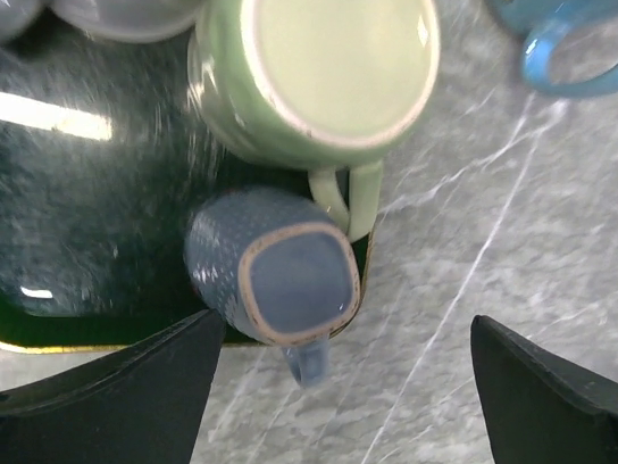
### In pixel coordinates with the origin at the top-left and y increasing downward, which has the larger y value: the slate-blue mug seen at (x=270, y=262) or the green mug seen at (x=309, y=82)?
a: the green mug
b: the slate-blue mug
b

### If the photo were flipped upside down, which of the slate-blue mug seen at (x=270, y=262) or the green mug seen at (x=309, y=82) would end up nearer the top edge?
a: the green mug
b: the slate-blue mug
b

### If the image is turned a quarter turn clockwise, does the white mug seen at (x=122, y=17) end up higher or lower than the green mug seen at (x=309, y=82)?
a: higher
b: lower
a

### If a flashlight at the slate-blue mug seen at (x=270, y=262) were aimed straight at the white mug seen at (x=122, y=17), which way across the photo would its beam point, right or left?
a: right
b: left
b

